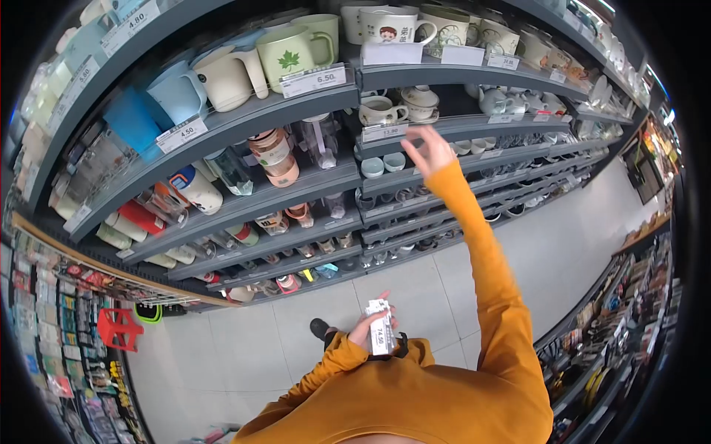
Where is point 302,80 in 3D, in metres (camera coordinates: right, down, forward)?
(-0.061, -0.222, 0.287)

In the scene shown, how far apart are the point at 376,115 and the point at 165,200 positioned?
1.938 feet

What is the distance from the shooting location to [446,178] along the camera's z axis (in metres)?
0.327

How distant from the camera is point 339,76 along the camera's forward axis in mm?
294

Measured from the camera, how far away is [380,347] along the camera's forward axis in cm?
41.7

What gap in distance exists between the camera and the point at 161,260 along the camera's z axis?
0.688 meters

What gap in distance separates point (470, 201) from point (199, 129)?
0.455 metres

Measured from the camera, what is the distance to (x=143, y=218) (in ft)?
1.666

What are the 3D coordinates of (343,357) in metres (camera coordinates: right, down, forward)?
(0.002, 0.260, 0.397)

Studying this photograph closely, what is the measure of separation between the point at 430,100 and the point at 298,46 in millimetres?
306

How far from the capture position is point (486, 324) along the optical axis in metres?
0.311

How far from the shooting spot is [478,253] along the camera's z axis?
0.326m

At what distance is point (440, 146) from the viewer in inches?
12.89

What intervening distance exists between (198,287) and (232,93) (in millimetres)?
1078

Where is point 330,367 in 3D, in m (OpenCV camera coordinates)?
(-0.024, 0.285, 0.395)

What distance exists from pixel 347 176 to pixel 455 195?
0.277 m

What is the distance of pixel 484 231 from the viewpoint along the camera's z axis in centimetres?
31.7

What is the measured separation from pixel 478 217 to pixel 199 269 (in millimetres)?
991
